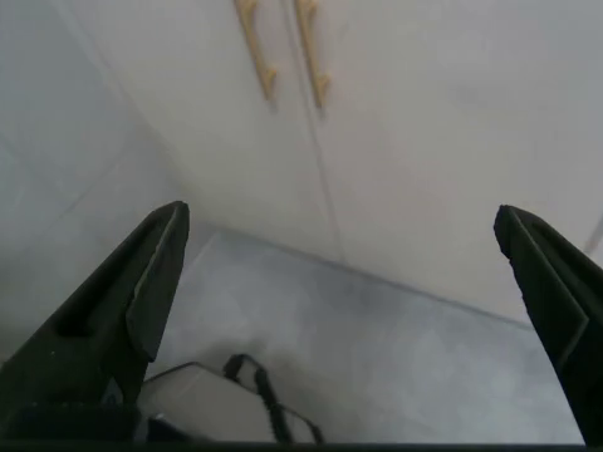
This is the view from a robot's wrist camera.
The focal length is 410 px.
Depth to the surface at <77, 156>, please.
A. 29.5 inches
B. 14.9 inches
A. 29.5 inches
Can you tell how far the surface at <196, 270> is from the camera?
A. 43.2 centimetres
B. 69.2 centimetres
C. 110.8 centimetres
C. 110.8 centimetres
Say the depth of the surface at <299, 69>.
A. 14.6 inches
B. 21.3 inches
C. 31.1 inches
B. 21.3 inches
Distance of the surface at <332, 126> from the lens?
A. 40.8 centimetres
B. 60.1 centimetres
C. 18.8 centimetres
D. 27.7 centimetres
B. 60.1 centimetres
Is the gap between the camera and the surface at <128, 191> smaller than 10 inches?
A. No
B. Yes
A. No
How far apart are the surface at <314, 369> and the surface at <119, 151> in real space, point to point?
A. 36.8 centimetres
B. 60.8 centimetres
B. 60.8 centimetres
